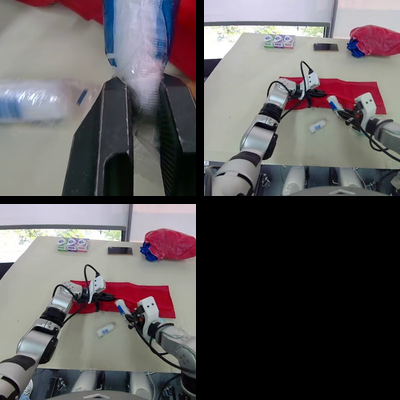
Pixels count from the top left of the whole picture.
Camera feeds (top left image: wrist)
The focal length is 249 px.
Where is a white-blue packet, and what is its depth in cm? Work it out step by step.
Location: (139, 11)
Endpoints: (105, 47), (171, 47)
Apparent span = 171 - 105 = 66 px
Actual span ~ 2.5 cm
Depth = focal length * actual span / apparent span = 249 * 2.5 / 66 = 9.4 cm
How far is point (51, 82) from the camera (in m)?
0.175
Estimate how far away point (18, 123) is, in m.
0.180
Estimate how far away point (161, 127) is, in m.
0.075
